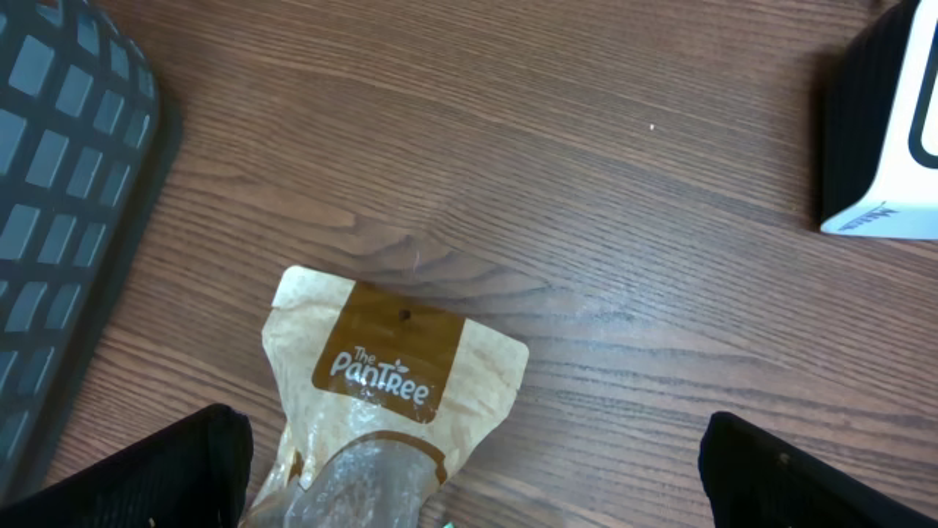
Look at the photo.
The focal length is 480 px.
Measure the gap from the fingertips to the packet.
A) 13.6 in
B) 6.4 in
B) 6.4 in
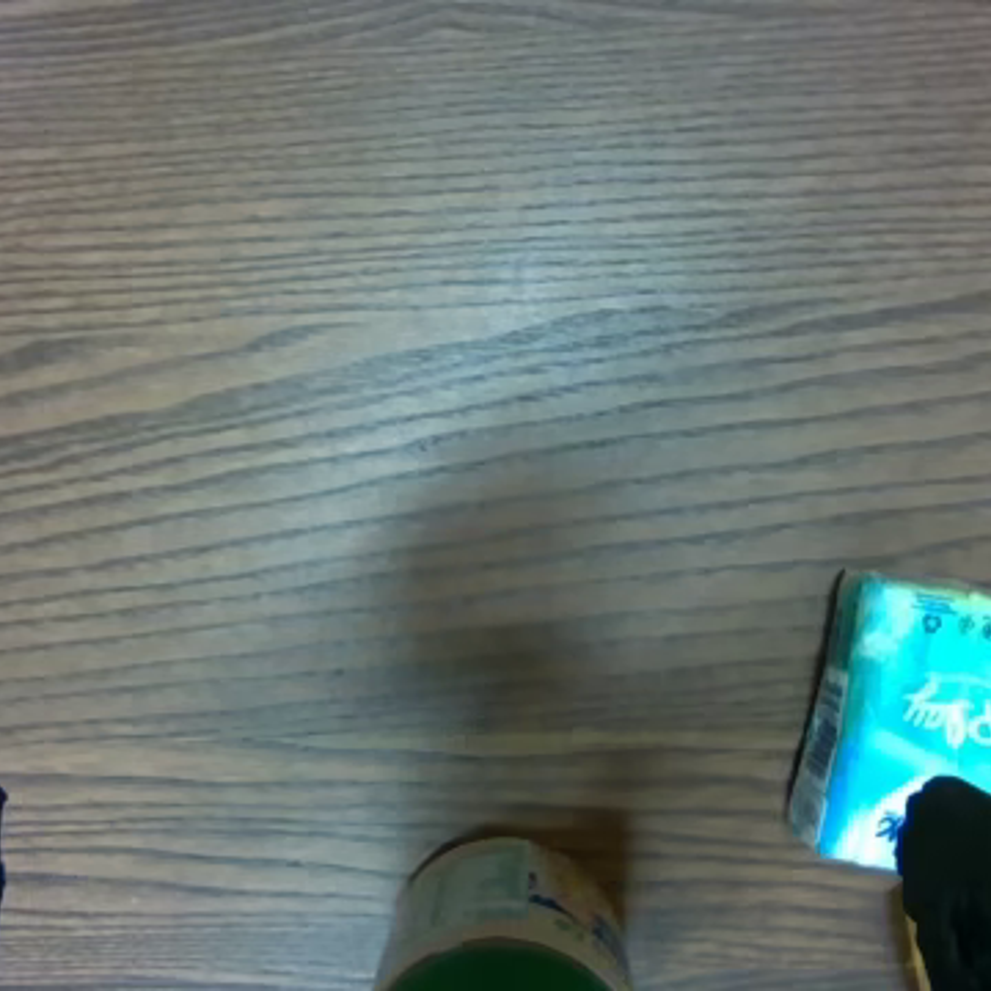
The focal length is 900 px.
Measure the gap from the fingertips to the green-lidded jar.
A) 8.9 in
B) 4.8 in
B) 4.8 in
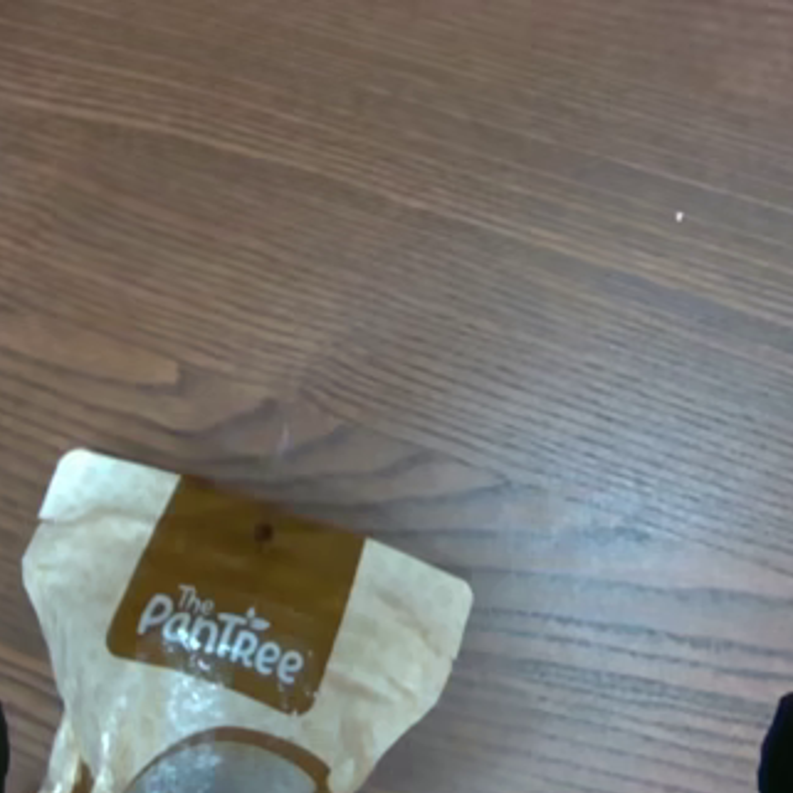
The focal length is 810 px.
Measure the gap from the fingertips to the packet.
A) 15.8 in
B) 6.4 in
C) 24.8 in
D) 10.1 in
B) 6.4 in
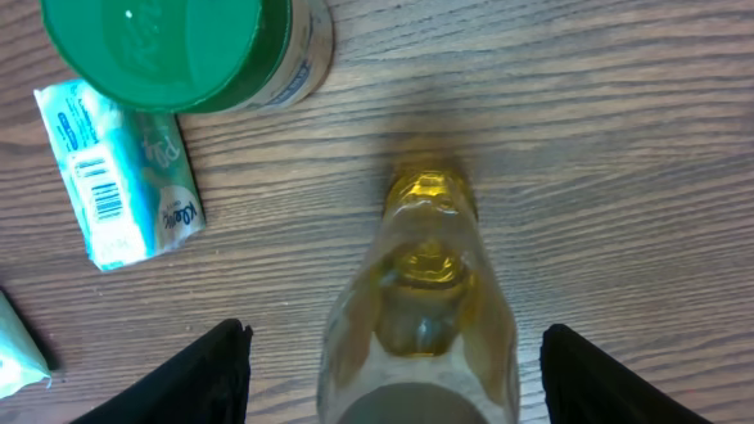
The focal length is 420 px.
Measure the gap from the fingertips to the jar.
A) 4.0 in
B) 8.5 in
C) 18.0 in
A) 4.0 in
